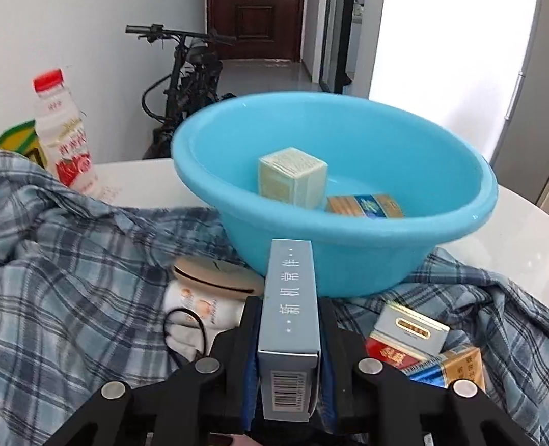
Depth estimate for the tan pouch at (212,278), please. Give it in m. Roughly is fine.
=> 0.23
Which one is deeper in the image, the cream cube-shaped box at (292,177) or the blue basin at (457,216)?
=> cream cube-shaped box
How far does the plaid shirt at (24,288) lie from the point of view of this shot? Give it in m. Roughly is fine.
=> 0.20
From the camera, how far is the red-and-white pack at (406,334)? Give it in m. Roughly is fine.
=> 0.20
